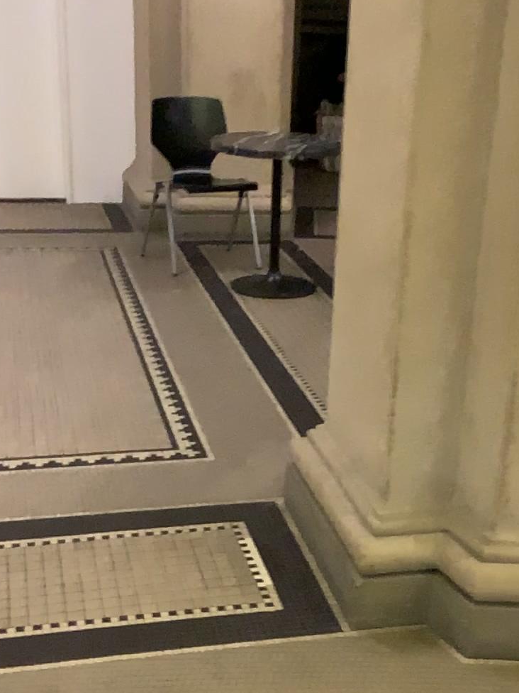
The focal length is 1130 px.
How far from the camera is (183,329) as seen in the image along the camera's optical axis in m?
4.90

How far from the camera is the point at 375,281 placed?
2.62 metres

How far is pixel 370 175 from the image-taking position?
258 cm

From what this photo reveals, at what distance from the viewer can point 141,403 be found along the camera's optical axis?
4025 millimetres

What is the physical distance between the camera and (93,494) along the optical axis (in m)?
3.32

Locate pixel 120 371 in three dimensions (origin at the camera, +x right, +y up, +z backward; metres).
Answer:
(-0.53, -0.10, -4.35)

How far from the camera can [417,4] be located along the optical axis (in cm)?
246

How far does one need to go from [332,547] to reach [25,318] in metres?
2.50

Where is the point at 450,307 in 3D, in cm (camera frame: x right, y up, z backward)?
(44, 9, -259)

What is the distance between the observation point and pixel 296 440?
341cm

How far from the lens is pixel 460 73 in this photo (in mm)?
2461

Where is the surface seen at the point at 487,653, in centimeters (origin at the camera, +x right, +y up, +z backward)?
(53, -72, -259)

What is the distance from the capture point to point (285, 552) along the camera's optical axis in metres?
3.02
